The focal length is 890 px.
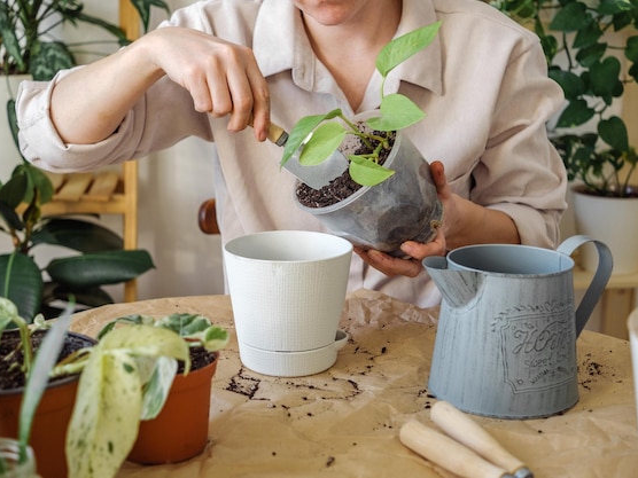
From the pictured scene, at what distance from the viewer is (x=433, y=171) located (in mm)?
988

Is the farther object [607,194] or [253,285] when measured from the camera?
[607,194]

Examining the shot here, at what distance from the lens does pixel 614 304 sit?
6.89 feet

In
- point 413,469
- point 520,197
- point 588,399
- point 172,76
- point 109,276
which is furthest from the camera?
point 109,276

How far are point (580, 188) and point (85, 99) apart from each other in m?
1.17

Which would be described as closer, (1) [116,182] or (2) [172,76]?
(2) [172,76]

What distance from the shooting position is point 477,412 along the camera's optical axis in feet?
2.78

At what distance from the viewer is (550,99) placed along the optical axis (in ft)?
4.36

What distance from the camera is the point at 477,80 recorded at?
1290 mm

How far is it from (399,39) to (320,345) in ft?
1.07

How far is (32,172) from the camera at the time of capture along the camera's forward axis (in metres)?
1.78

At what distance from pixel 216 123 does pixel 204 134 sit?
0.24 ft

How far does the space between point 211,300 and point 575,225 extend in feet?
3.38

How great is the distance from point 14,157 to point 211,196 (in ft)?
1.58

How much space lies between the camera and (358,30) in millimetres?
1292

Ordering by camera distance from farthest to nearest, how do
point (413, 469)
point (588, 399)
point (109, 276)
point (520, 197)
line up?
point (109, 276), point (520, 197), point (588, 399), point (413, 469)

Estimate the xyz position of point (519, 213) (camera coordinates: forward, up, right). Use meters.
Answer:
(1.28, 0.04, 0.29)

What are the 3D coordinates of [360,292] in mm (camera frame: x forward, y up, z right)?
(1196, -72, 56)

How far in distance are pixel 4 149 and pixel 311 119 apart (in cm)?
117

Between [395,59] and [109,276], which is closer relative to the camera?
[395,59]

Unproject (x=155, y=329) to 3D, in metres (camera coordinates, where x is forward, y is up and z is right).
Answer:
(0.63, -0.06, -0.12)

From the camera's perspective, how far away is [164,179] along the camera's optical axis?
2.10 meters

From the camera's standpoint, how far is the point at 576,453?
2.56ft
